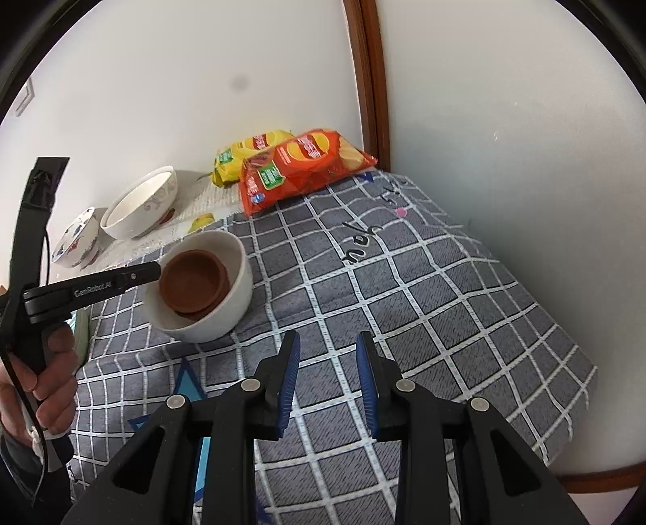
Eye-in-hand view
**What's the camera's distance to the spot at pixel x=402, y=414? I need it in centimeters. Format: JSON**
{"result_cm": 6.7}

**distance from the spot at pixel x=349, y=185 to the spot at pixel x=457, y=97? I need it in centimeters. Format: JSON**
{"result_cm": 22.8}

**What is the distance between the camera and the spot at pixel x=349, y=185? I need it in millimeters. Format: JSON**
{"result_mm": 359}

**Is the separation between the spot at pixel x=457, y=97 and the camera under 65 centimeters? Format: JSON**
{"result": true}

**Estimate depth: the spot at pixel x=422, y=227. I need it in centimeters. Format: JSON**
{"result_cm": 26.5}

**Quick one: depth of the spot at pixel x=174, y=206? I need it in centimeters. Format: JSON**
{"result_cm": 42.5}

